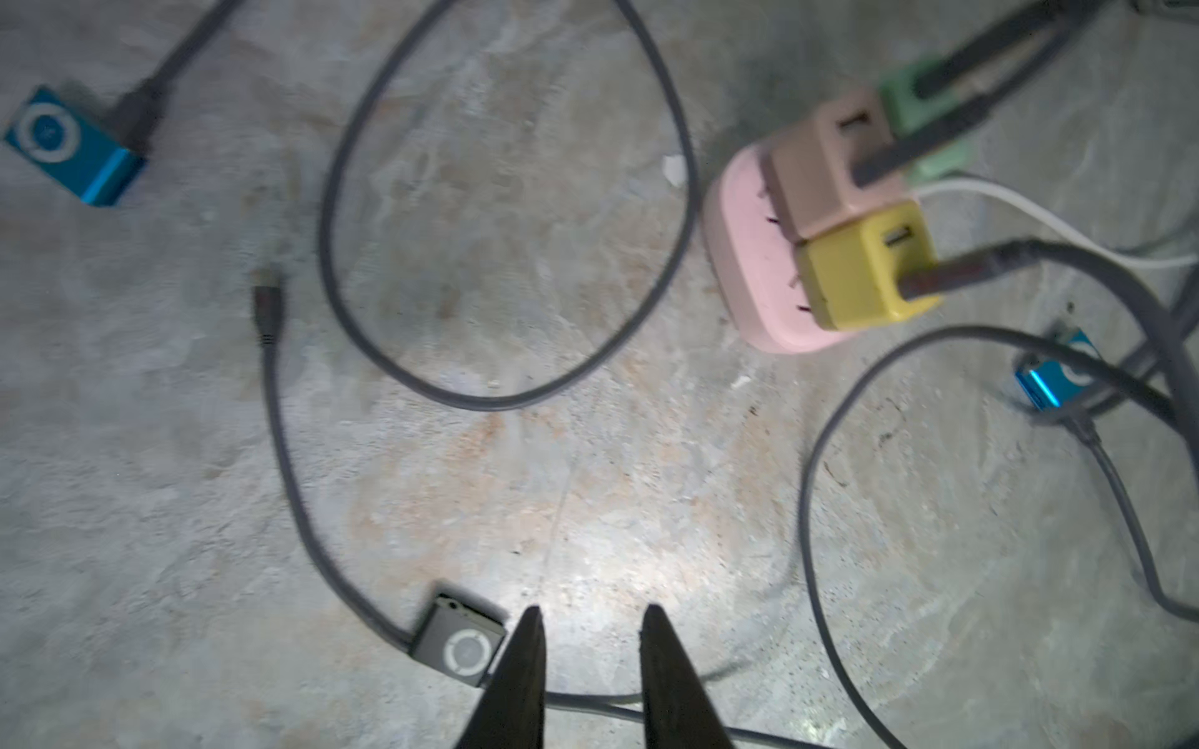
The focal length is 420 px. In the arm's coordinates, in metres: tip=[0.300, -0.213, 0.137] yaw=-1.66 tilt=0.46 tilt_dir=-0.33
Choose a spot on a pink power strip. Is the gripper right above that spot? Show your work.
Pink power strip: pixel (751, 251)
Going straight down, the gripper lands at: (563, 478)
Gap right in the image ≈ 0.088 m
Gap up in the image ≈ 0.105 m
Image right, in the arm's axes = (cos(yaw), sin(yaw)) = (cos(-1.66), sin(-1.66)) = (-0.089, -0.996)
Image up, in the arm's axes = (-sin(yaw), cos(yaw)) = (0.996, -0.089)
Move = gap right * image right + gap up * image up = 0.088 * (-0.089, -0.996) + 0.105 * (0.996, -0.089) = (0.097, -0.097) m
New position = tip + move = (0.300, -0.213) + (0.097, -0.097) = (0.397, -0.310) m
Length of the move = sqrt(0.097^2 + (-0.097)^2) = 0.137 m
Lined up (within 0.02 m)? 0.137 >= 0.02, so no
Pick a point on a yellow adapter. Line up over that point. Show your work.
Yellow adapter: pixel (855, 261)
Going straight down, the gripper lands at: (563, 478)
Gap right in the image ≈ 0.111 m
Gap up in the image ≈ 0.092 m
Image right, in the arm's axes = (cos(yaw), sin(yaw)) = (cos(-1.66), sin(-1.66)) = (-0.089, -0.996)
Image up, in the arm's axes = (-sin(yaw), cos(yaw)) = (0.996, -0.089)
Move = gap right * image right + gap up * image up = 0.111 * (-0.089, -0.996) + 0.092 * (0.996, -0.089) = (0.082, -0.119) m
New position = tip + move = (0.300, -0.213) + (0.082, -0.119) = (0.382, -0.332) m
Length of the move = sqrt(0.082^2 + (-0.119)^2) = 0.145 m
Lined up to begin with (within 0.02 m)? 0.145 >= 0.02, so no
